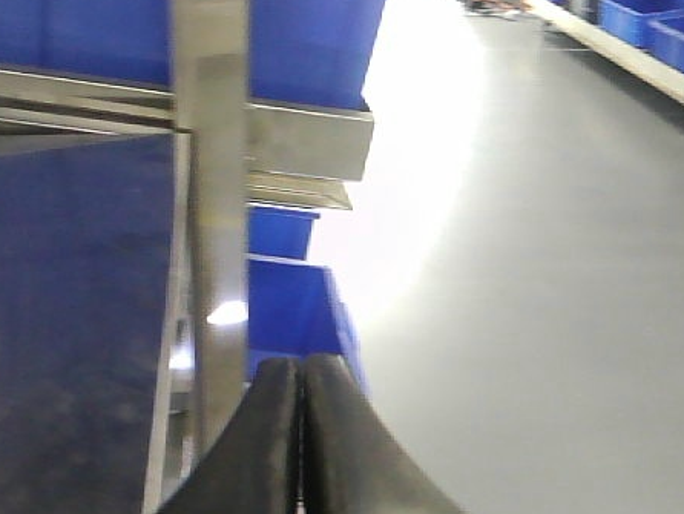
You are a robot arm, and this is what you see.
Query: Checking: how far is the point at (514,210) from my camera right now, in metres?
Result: 2.387 m
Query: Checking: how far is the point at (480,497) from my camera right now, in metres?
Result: 1.360 m
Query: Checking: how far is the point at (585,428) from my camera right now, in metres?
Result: 1.534 m
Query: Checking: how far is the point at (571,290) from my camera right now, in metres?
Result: 1.985 m
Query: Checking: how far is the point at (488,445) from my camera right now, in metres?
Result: 1.476 m
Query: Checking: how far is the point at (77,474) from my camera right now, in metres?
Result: 0.312 m
